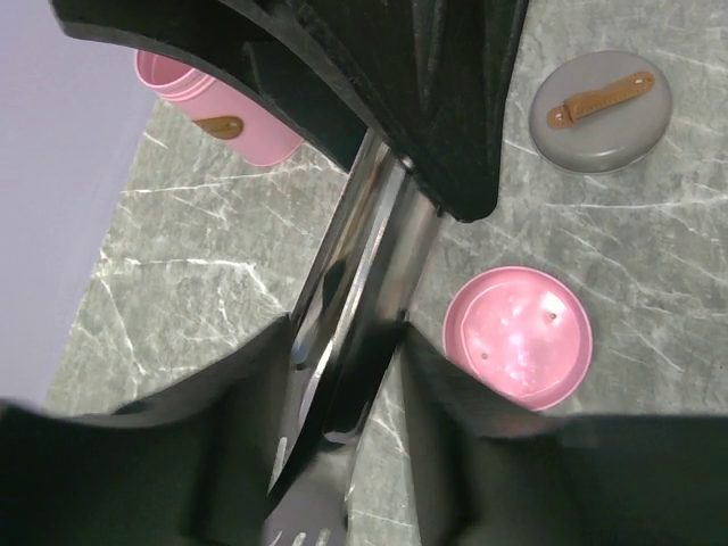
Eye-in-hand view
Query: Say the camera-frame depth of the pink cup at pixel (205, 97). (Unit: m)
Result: around 0.405 m
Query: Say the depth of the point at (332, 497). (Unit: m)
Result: around 0.132 m
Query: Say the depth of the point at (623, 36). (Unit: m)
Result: around 0.398 m
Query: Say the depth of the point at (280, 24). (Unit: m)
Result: around 0.090 m
